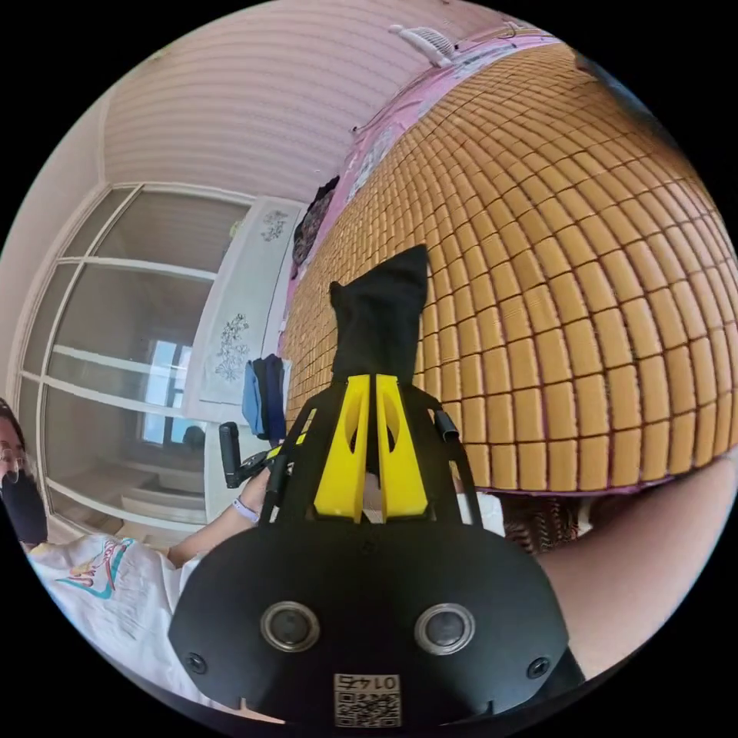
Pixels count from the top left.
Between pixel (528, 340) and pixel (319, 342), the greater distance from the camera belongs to pixel (319, 342).
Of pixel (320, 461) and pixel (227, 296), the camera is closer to pixel (320, 461).
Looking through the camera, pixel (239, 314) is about 1.066 m away.
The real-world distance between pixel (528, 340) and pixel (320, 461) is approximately 0.151 m.
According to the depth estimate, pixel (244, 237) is 1.156 m from the camera.
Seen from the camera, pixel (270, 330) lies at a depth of 1.130 m.
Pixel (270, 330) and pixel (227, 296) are 0.353 m apart.
